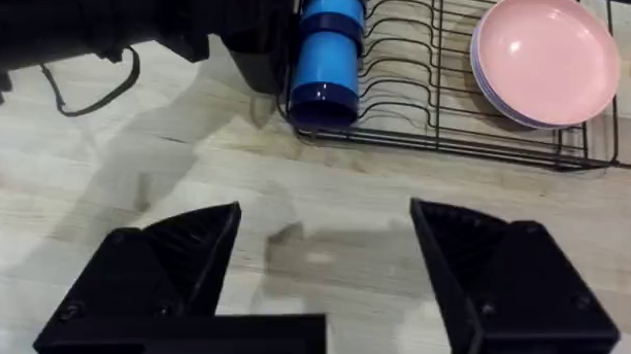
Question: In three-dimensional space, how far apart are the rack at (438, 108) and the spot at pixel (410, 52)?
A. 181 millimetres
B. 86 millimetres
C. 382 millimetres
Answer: B. 86 millimetres

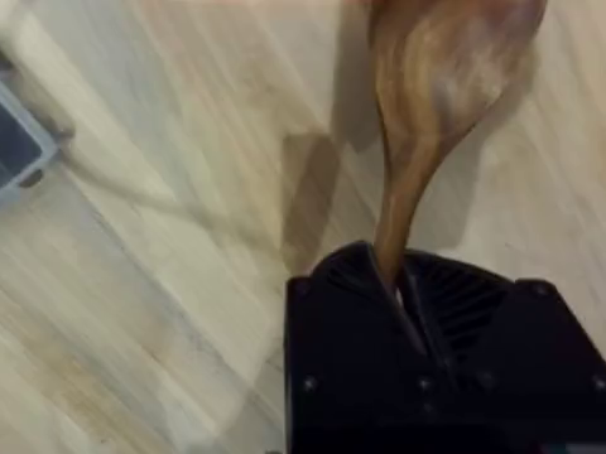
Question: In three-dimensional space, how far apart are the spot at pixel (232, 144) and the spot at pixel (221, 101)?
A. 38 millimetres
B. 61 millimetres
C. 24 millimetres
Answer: C. 24 millimetres

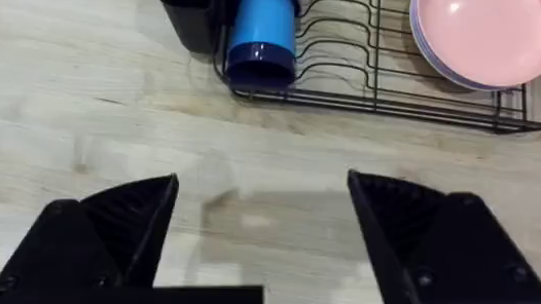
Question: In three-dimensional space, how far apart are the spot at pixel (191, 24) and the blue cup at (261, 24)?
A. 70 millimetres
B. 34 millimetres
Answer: A. 70 millimetres

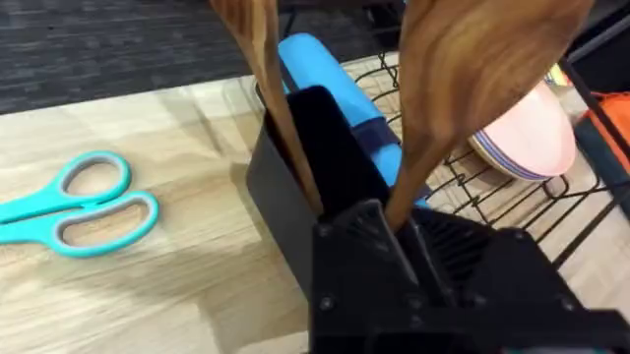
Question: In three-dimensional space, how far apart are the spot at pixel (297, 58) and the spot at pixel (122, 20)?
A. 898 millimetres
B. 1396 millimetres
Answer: B. 1396 millimetres

